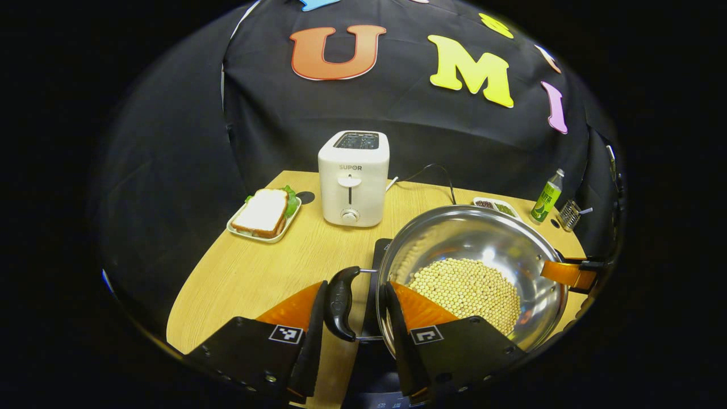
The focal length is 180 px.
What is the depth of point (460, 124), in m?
0.476
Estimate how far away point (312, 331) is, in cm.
7.1
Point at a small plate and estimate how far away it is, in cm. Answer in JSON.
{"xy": [270, 240], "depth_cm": 27.9}
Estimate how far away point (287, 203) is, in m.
0.340
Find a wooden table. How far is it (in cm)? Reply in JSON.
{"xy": [255, 272], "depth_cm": 23.1}
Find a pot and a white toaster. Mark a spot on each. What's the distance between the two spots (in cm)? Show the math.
Pot: at (488, 238), depth ≈ 21.8 cm
White toaster: at (353, 179), depth ≈ 27.0 cm
Difference in the image plane ≈ 22.4 cm
Depth difference = 27.0 - 21.8 = 5.2 cm
Distance = √(difference in the image plane² + depth difference²) = √(22.4² + 5.2²) = 23.0 cm
